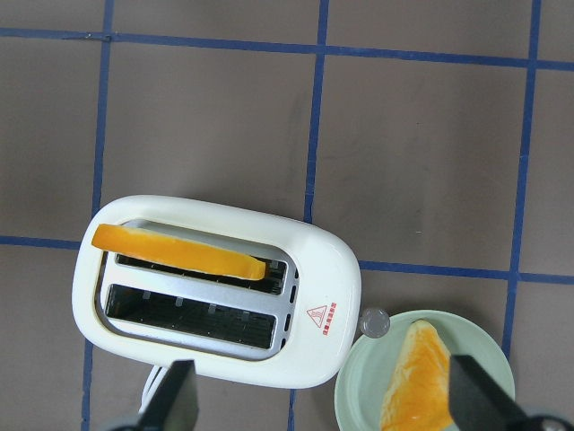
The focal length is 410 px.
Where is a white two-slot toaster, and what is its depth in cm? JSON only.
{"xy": [280, 331], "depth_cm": 31.5}
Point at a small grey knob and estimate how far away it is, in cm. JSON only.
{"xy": [373, 321], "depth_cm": 32.6}
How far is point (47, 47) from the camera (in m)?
0.469
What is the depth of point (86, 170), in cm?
47.5
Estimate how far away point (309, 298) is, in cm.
31.2
